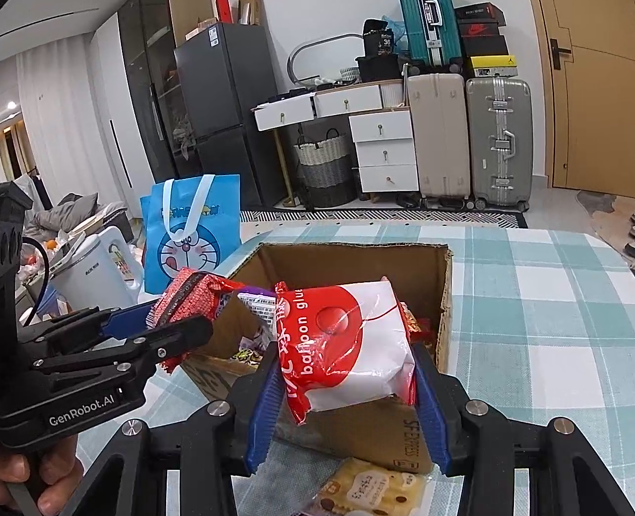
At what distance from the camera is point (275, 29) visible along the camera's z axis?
88.93 inches

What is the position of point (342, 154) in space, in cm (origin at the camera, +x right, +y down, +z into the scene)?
(17.5, -77.1, 217.4)

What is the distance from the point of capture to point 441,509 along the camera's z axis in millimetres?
151

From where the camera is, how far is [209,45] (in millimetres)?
1993

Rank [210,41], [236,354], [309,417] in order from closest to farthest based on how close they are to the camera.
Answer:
1. [309,417]
2. [236,354]
3. [210,41]

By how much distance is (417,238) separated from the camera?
50.4 cm

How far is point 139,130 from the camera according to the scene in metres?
2.52

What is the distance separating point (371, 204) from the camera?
2247 millimetres

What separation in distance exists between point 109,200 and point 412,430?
3707 mm

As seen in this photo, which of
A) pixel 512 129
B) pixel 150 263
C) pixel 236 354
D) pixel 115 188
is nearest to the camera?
pixel 236 354

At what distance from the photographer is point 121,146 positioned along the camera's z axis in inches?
103.68

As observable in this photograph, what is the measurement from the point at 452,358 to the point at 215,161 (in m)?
2.66

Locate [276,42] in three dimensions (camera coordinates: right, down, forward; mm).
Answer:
(-435, -2027, 2336)

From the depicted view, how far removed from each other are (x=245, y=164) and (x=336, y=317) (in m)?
2.50

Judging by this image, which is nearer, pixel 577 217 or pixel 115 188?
pixel 577 217

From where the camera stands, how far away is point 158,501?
50mm

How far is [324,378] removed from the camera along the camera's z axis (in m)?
0.10

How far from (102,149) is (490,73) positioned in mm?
3630

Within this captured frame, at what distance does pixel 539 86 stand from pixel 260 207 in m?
2.48

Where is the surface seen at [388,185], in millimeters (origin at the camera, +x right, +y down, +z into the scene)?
(469, -490, 1975)

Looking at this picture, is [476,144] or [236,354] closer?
[236,354]

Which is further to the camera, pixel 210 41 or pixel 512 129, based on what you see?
pixel 210 41

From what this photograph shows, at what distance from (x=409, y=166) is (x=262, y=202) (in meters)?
1.26
